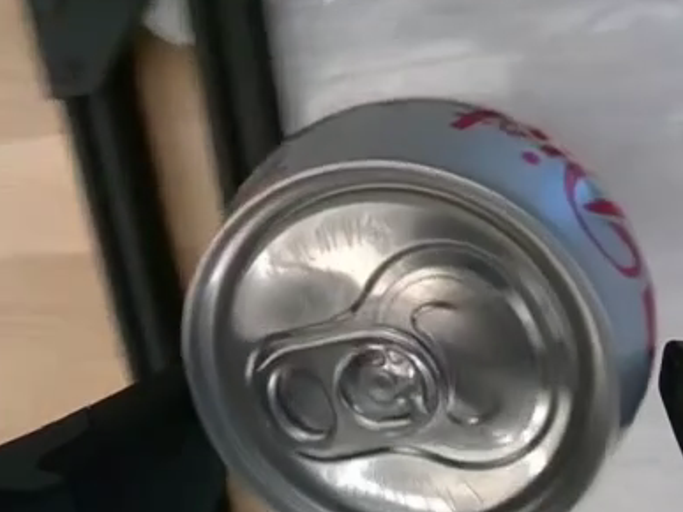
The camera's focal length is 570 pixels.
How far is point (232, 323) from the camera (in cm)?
8.5
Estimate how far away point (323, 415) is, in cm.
8.4
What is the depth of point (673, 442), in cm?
19.0
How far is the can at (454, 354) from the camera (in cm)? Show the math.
True size ≈ 6.2 cm
Edge pixels: (232, 211), (605, 451)
Apparent size = sqrt((605 - 232)^2 + (451 - 211)^2) = 444 px
Distance from the camera = focal length * true size / apparent size = 570 * 6.2 / 444 = 8.0 cm
